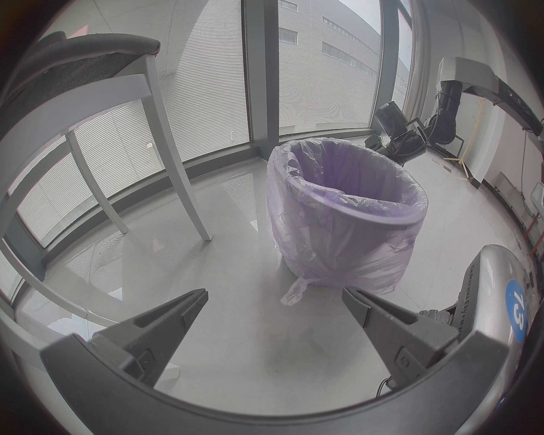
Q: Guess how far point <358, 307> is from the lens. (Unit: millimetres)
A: About 72 millimetres from the camera.
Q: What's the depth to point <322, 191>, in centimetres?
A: It's about 13.2 centimetres away.
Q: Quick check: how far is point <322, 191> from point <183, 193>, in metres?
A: It comes to 0.258 metres.
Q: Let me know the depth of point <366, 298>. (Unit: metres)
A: Approximately 0.072 metres.
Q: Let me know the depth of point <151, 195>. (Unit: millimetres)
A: About 516 millimetres from the camera.
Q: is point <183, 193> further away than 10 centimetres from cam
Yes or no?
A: yes
